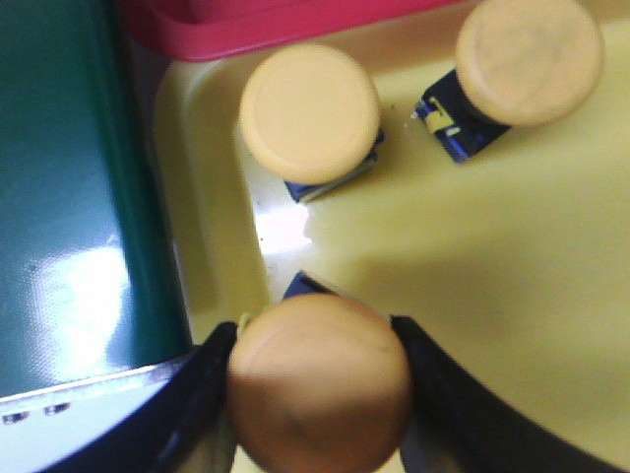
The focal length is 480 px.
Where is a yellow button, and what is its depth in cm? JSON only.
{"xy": [309, 101], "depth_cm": 13.0}
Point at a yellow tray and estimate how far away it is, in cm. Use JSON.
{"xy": [502, 248], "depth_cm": 20.2}
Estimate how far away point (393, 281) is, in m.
0.20
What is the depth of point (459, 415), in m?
0.07
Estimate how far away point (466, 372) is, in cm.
8.8
